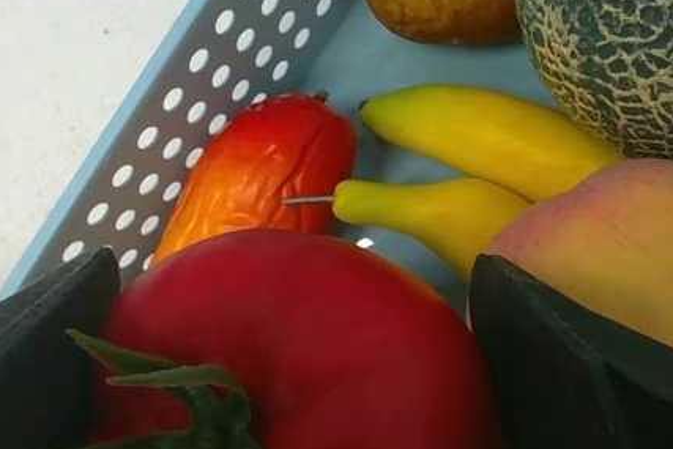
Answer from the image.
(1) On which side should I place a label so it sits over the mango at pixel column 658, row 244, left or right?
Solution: right
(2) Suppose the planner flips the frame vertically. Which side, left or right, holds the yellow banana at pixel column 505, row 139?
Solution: right
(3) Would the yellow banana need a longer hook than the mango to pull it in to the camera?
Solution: yes
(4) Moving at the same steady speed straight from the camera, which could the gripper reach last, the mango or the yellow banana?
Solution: the yellow banana
